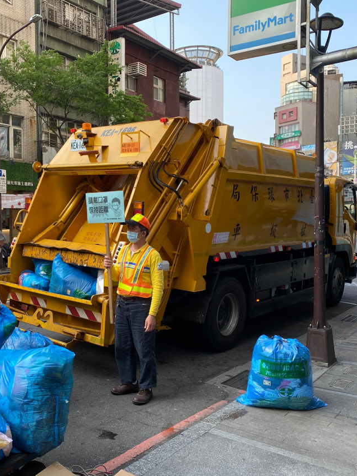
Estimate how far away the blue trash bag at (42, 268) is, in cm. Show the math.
Endpoints: (44, 259), (44, 278)
True span ≈ 25.0 cm
Span in the image = 278 - 259 = 19 px
Focal length ≈ 480 px
Distance = focal length · true span / span in the image = 480 · 25.0 / 19 = 631.6 cm
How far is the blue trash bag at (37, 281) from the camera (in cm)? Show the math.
Endpoints: (23, 278), (49, 284)
True span ≈ 33.6 cm
Span in the image = √((49 - 23)² + (284 - 278)²) = 27 px
Distance = focal length · true span / span in the image = 480 · 33.6 / 27 = 597.3 cm
